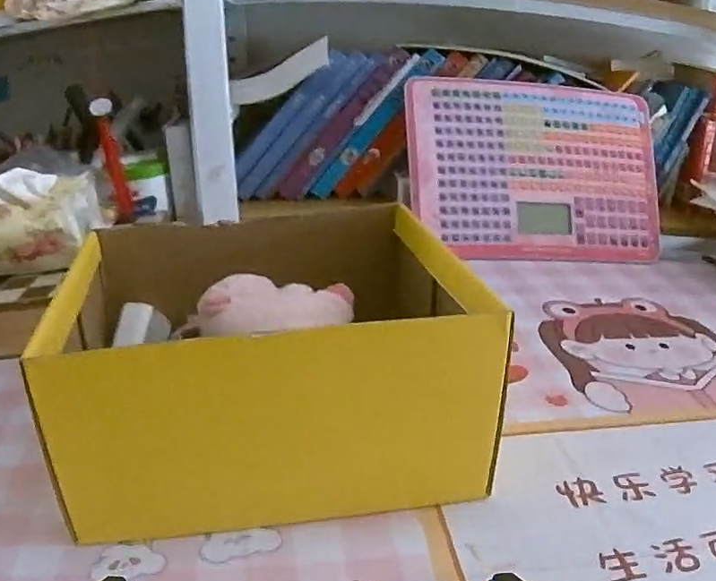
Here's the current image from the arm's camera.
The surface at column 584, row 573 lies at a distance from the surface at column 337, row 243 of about 0.300 metres.
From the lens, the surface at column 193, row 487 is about 0.324 metres away.
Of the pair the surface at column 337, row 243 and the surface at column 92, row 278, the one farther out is the surface at column 337, row 243.
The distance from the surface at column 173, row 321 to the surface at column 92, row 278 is 0.087 metres.
